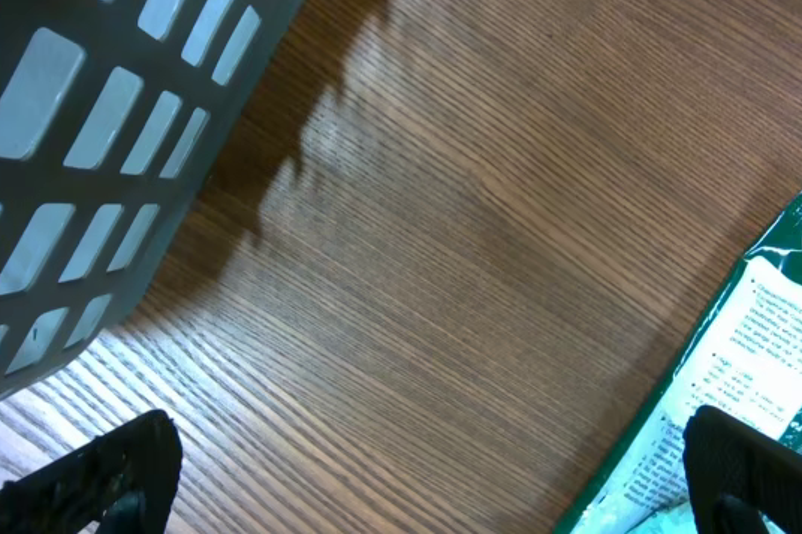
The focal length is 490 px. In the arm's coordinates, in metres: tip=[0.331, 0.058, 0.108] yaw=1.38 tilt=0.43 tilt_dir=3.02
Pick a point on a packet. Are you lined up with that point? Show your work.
Packet: pixel (793, 355)
Going straight down, the gripper lands at: (441, 335)
Error right in the picture ≈ 0.144 m
Error up in the picture ≈ -0.005 m
Picture right, in the arm's axes = (cos(yaw), sin(yaw)) = (cos(1.38), sin(1.38)) = (0.190, 0.982)
Picture up, in the arm's axes = (-sin(yaw), cos(yaw)) = (-0.982, 0.190)
Move = error right × picture right + error up × picture up = 0.144 × (0.190, 0.982) + (-0.005) × (-0.982, 0.190) = (0.032, 0.140) m
Goal = tip + move = (0.331, 0.058) + (0.032, 0.140) = (0.363, 0.198) m
Length of the move = √(0.032² + 0.140²) = 0.144 m
Lined up (within 0.02 m)? 0.144 ≥ 0.02, so no
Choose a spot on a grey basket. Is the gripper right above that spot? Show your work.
Grey basket: pixel (105, 80)
Going straight down, the gripper lands at: (441, 335)
Error right in the picture ≈ -0.086 m
Error up in the picture ≈ 0.080 m
Picture right, in the arm's axes = (cos(yaw), sin(yaw)) = (cos(1.38), sin(1.38)) = (0.190, 0.982)
Picture up, in the arm's axes = (-sin(yaw), cos(yaw)) = (-0.982, 0.190)
Move = error right × picture right + error up × picture up = -0.086 × (0.190, 0.982) + 0.080 × (-0.982, 0.190) = (-0.095, -0.069) m
Goal = tip + move = (0.331, 0.058) + (-0.095, -0.069) = (0.236, -0.011) m
Length of the move = √((-0.095)² + (-0.069)²) = 0.117 m
Lined up (within 0.02 m)? 0.117 ≥ 0.02, so no
